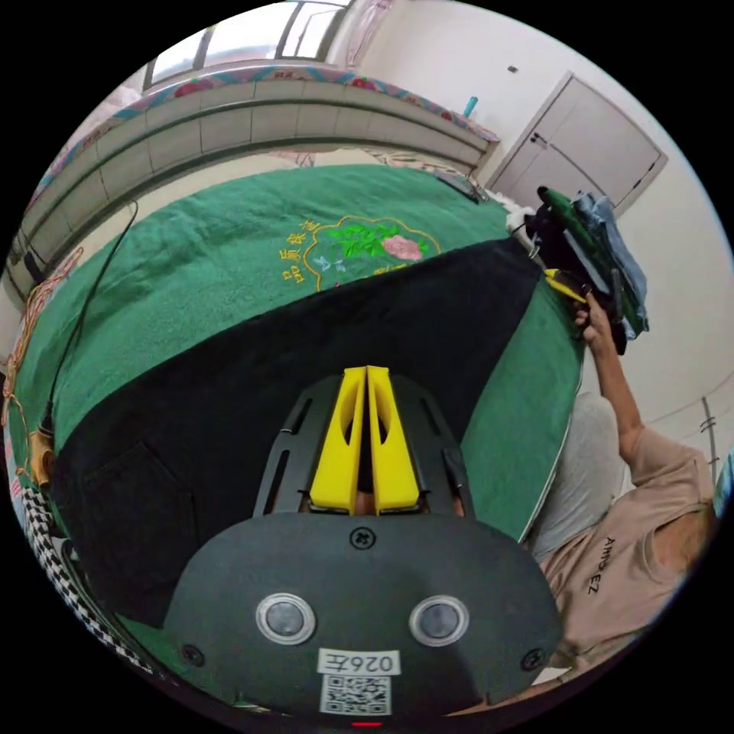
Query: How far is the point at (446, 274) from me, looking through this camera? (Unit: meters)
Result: Close to 0.299 m.
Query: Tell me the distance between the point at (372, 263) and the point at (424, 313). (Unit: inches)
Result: That's roughly 3.8 in.
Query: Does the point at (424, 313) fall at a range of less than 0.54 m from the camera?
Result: Yes.
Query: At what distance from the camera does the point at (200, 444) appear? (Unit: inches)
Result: It's about 5.3 in away.
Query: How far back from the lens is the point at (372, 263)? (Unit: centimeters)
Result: Maybe 26.8 cm.
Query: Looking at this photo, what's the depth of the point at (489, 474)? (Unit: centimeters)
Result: About 21.0 cm.
